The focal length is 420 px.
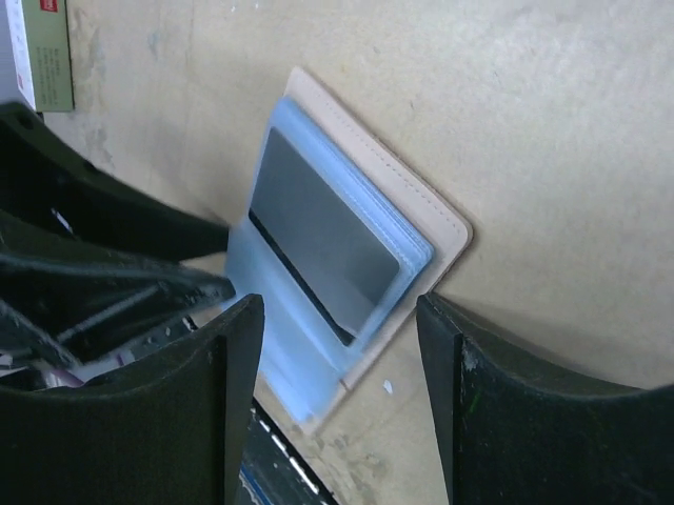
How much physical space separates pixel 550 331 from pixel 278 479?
21.5 centimetres

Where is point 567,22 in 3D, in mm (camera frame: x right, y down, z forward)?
(55, -58, 101)

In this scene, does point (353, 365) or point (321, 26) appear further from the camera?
point (353, 365)

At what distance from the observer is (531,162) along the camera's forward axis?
0.376 ft

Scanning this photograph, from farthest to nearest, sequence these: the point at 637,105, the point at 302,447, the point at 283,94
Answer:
the point at 302,447
the point at 283,94
the point at 637,105

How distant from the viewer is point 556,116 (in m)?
0.11

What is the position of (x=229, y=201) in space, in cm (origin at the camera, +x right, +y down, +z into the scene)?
(-6.6, -3.3, 23.8)

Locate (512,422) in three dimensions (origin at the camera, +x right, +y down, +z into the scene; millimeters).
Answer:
(28, 27, 67)

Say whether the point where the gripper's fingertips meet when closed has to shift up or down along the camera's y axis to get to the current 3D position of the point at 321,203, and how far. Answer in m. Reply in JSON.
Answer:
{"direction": "up", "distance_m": 0.038}

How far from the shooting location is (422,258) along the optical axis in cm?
14.2

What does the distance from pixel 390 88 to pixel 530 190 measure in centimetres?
6.0

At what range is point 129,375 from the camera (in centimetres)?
7.7

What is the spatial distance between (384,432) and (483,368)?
0.388 ft

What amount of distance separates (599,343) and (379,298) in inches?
2.89

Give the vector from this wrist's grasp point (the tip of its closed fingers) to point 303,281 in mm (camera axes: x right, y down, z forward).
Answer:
(-17, -5, 41)

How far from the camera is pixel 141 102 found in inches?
11.63

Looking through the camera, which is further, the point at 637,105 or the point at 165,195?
the point at 165,195

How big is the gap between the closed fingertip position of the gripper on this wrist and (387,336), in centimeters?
3.0

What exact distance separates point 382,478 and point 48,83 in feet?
1.47

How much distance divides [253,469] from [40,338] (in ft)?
0.56

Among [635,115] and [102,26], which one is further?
[102,26]

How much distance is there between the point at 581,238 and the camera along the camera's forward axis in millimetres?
110

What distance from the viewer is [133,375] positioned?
0.08m

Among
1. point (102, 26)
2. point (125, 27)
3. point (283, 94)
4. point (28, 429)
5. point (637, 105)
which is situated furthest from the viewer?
point (102, 26)

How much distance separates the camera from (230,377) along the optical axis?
103mm

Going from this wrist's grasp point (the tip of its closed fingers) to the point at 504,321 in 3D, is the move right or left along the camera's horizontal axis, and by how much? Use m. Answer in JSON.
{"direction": "right", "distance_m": 0.052}

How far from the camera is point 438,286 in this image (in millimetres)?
146
